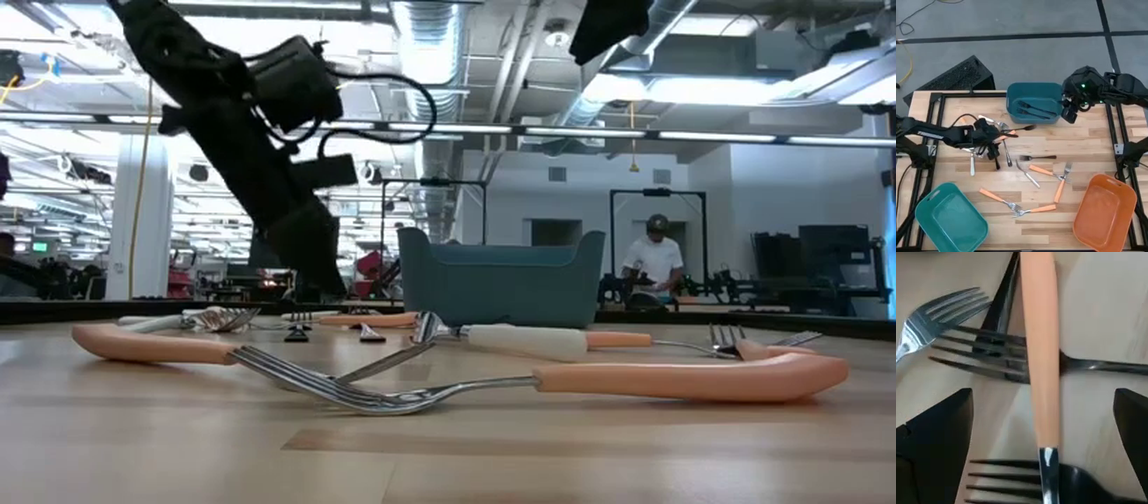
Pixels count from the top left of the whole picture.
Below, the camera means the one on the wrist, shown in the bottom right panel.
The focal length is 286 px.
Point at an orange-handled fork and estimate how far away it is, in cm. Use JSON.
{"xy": [1040, 349], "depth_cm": 14.5}
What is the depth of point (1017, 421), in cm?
14.2
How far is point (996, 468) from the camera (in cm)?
13.7
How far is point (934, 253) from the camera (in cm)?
18.6
